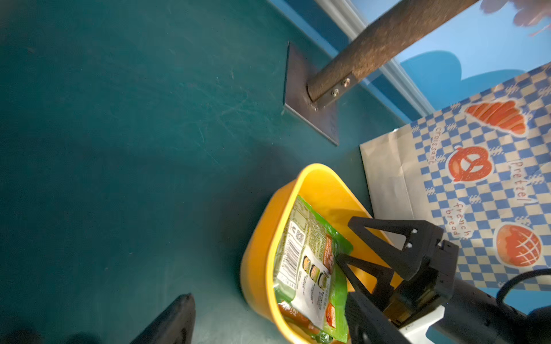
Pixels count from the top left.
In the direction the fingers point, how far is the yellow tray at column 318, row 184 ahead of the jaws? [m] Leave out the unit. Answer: 0.133
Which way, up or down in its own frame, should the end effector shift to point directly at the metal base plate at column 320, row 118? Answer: up
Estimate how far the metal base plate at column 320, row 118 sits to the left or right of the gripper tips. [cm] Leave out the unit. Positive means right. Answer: 8.4
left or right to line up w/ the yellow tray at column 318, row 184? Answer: right
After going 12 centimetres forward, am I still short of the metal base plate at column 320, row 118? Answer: Yes
